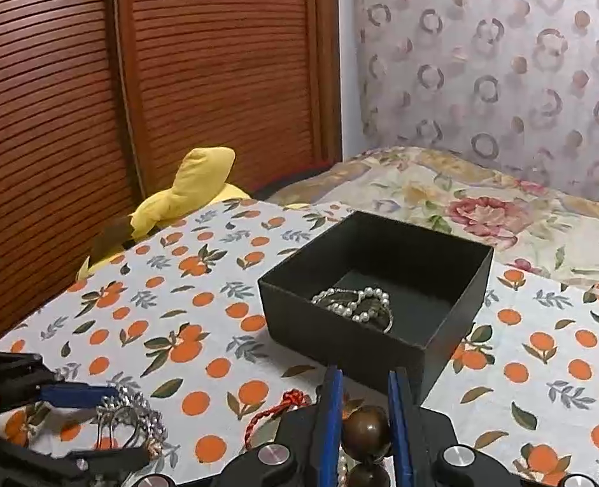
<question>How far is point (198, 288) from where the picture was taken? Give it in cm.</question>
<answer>37.3</answer>
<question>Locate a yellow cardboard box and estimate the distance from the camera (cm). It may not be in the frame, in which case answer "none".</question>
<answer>none</answer>
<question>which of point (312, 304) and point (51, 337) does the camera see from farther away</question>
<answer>point (51, 337)</answer>
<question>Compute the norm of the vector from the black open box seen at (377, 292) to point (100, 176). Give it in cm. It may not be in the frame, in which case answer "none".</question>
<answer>79.7</answer>
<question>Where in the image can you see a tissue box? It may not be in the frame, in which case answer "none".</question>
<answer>none</answer>
